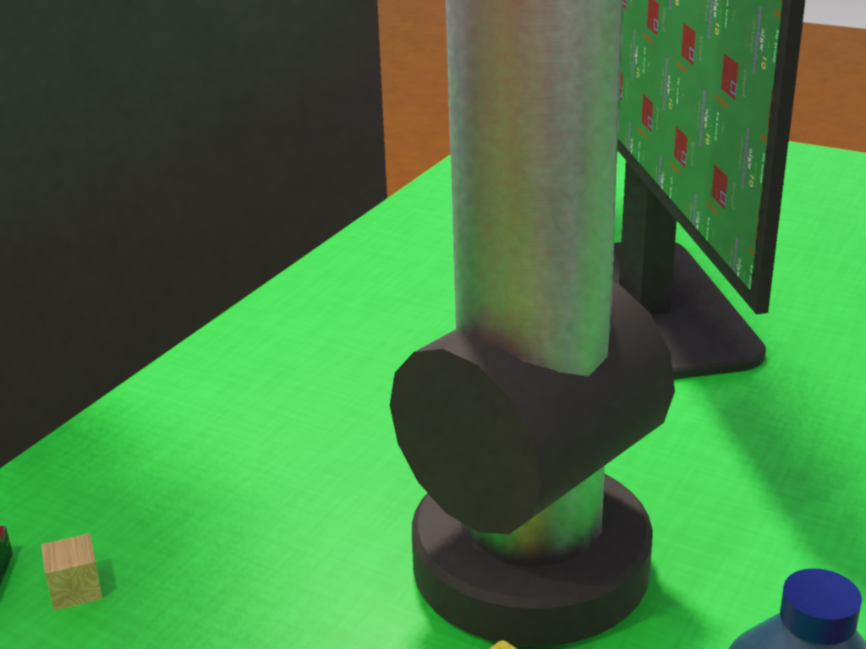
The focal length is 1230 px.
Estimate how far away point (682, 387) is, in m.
0.902
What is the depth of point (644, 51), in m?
0.867
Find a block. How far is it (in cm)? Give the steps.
Location: (71, 571)
Edges: (64, 539), (78, 603)
Apparent size = √((78 - 64)² + (603 - 539)²) = 66 px
Physical size ≈ 3.8 cm
Distance from the camera = focal length × physical size / apparent size = 1230 × 3.8 / 66 = 70.8 cm
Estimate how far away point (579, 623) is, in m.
0.666
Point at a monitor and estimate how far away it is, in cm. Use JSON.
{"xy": [704, 166], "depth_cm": 77.6}
